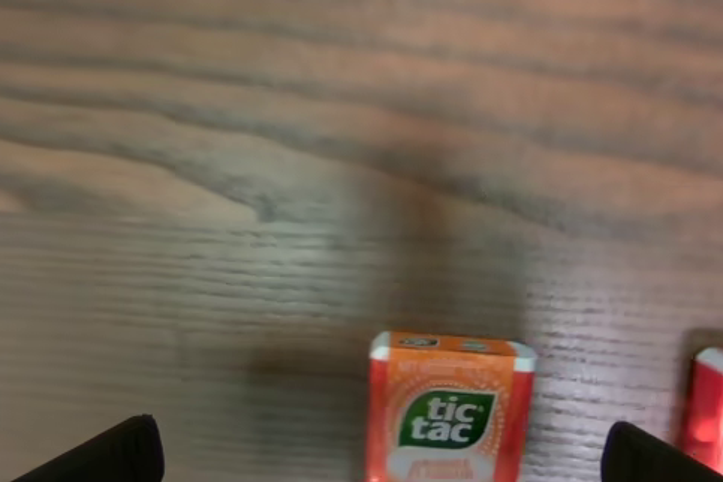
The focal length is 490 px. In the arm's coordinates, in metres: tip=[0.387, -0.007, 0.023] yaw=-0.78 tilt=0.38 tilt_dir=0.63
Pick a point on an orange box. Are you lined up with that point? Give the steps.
Orange box: pixel (449, 401)
Spot straight below the gripper: (372, 417)
Error right in the picture ~ 0.018 m
Error up in the picture ~ 0.005 m
Picture right, in the arm's axes = (cos(yaw), sin(yaw)) = (cos(-0.78), sin(-0.78)) = (0.711, -0.703)
Picture up, in the arm's axes = (-sin(yaw), cos(yaw)) = (0.703, 0.711)
Move = error right * picture right + error up * picture up = 0.018 * (0.711, -0.703) + 0.005 * (0.703, 0.711) = (0.016, -0.009) m
Target = tip + move = (0.387, -0.007) + (0.016, -0.009) = (0.403, -0.016) m
Length of the move = sqrt(0.016**2 + (-0.009)**2) = 0.018 m
Lined up (within 0.02 m)? 0.018 < 0.02, so yes
